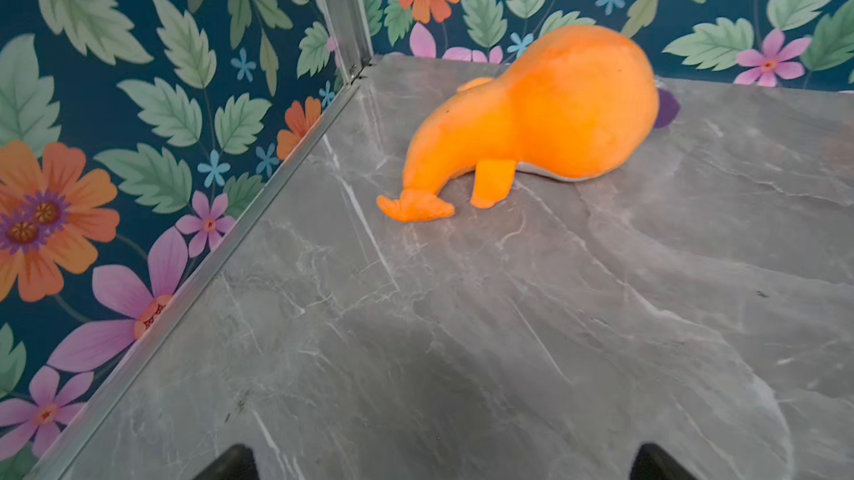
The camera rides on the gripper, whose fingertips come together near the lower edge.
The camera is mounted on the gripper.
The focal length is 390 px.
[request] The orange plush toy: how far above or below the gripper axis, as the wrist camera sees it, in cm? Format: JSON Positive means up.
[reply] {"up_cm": 3.7}
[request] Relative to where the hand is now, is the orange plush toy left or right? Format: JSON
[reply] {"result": "right"}
